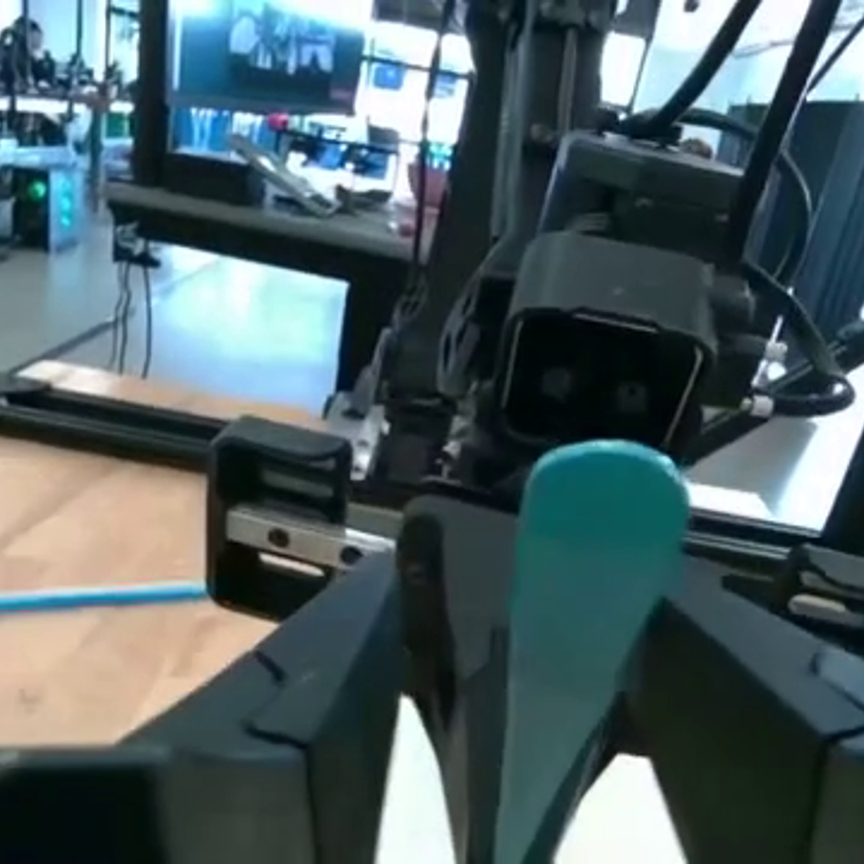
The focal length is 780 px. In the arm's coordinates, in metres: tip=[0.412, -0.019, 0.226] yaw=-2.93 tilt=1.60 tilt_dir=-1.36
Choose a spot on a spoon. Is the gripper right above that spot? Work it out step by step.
Spoon: at (598, 519)
Spot straight below the gripper: below the image
Offset right in the image ~ 0.006 m
Offset up in the image ~ -0.019 m (measured in the arm's xy plane; from this camera angle, the point appears above the landing spot)
Image right, in the arm's axes = (cos(yaw), sin(yaw)) = (cos(-2.93), sin(-2.93)) = (-0.978, -0.210)
Image up, in the arm's axes = (-sin(yaw), cos(yaw)) = (0.210, -0.978)
Move = offset right * image right + offset up * image up = 0.006 * (-0.978, -0.210) + (-0.019) * (0.210, -0.978) = (-0.010, 0.017) m
Target = tip + move = (0.412, -0.019) + (-0.010, 0.017) = (0.402, -0.002) m
Distance to move = sqrt((-0.010)**2 + 0.017**2) = 0.01972 m
Lined up (within 0.02 m)? 0.01972 < 0.02, so yes
